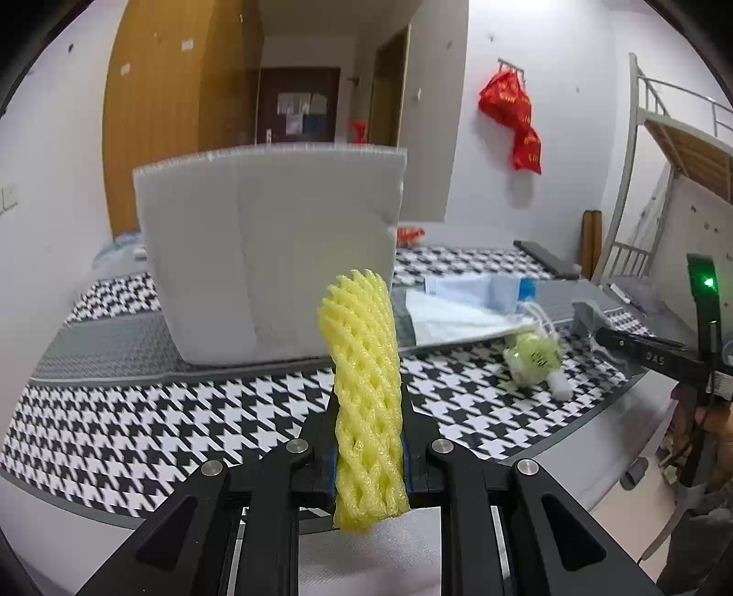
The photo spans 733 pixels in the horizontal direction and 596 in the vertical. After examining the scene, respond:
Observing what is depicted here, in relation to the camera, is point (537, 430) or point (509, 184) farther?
point (509, 184)

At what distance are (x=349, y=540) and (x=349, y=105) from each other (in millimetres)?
4075

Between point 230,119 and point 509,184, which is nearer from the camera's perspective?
point 509,184

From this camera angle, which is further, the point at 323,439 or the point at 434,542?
the point at 434,542

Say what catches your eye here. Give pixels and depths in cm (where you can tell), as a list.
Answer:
- white foam box (270,248): 16.2 cm
- yellow foam net sleeve (364,367)

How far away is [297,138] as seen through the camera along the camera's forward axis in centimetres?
306.4

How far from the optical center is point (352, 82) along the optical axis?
2658 mm

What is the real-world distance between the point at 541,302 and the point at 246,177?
0.390 metres

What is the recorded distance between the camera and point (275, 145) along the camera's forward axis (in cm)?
303.3

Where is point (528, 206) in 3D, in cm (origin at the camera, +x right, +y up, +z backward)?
(102.9, 72.7, -149.9)

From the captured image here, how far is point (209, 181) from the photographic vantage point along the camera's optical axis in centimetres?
12.7

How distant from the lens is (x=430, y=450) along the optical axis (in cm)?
7.6

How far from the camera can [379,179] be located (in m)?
0.155

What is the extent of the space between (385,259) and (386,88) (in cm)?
288.1

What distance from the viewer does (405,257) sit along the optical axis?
1.396ft

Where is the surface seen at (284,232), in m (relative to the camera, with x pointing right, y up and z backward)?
(-0.051, 0.052, -0.159)

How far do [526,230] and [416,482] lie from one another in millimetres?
1953

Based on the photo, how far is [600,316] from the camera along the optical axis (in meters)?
0.229
